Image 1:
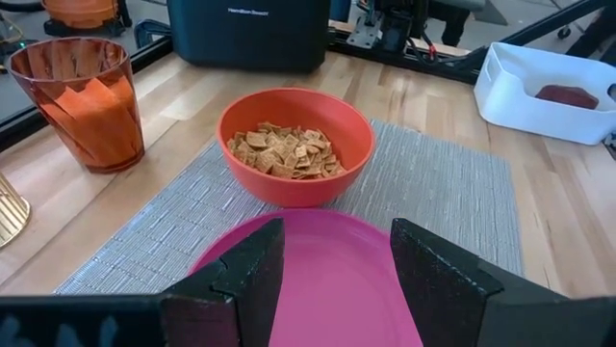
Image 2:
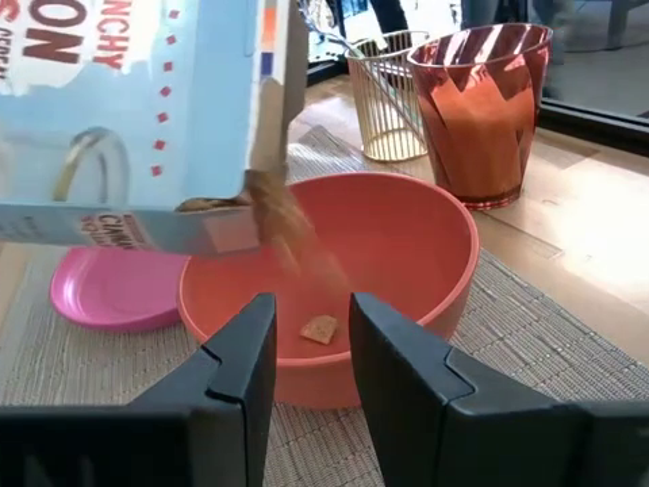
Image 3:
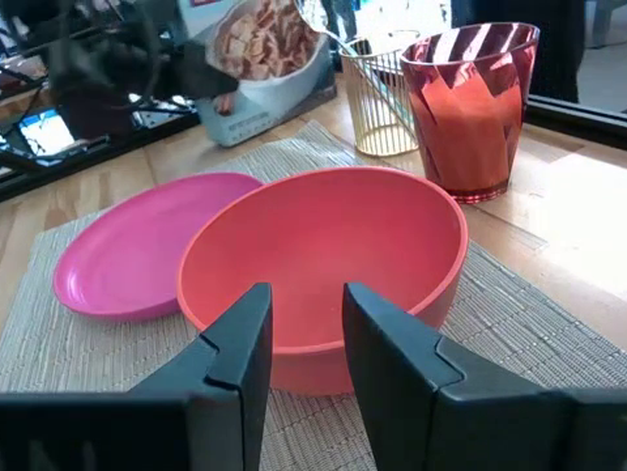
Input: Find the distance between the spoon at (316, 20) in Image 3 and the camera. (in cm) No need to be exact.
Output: 58 cm or so.
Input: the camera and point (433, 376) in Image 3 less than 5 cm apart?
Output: No
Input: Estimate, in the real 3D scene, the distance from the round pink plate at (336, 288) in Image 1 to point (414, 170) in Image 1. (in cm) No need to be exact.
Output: About 20 cm.
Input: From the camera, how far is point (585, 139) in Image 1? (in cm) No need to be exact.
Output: About 47 cm.
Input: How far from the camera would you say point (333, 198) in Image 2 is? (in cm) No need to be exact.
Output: The depth is 29 cm.
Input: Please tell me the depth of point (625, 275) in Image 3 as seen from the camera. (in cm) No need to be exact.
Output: It's roughly 26 cm from the lens.
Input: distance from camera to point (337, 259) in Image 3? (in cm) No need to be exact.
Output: Around 29 cm.
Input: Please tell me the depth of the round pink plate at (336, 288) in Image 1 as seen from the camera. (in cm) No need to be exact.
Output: Somewhere near 26 cm.
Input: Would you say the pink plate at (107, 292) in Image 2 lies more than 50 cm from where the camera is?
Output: No
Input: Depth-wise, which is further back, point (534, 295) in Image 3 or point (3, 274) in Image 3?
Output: Point (3, 274) in Image 3 is more distant.
